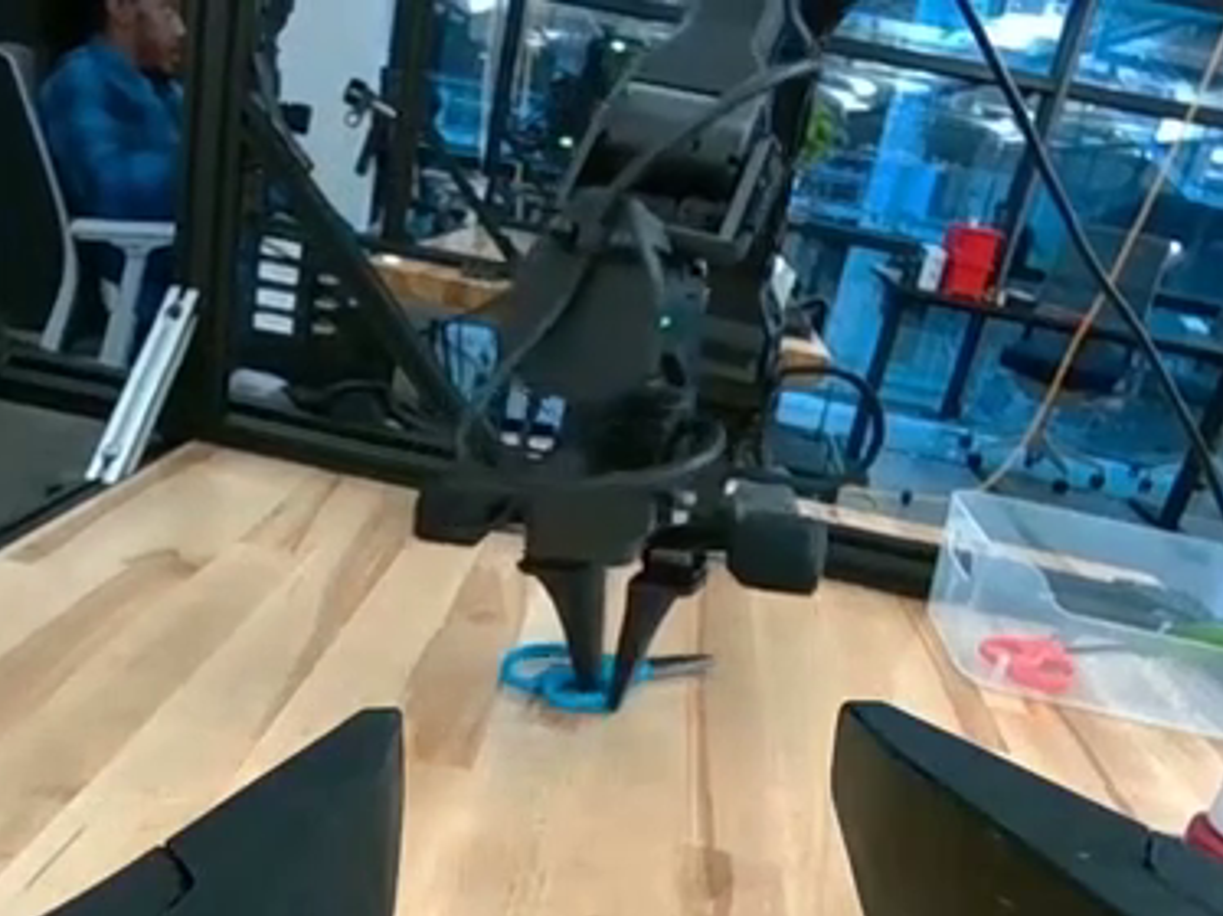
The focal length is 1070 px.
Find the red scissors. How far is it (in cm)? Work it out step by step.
Position in the image: (1031, 659)
Endpoints: (988, 662), (1073, 668)
Span in pixels = sqrt((1073 - 988)^2 + (668 - 662)^2) = 85 px
Actual span ≈ 4.7 cm
Depth = focal length * actual span / span in pixels = 1070 * 4.7 / 85 = 59.2 cm
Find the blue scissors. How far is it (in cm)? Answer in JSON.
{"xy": [537, 665], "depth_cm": 54.3}
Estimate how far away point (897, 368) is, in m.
3.753
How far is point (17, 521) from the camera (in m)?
0.588
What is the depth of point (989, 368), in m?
3.717
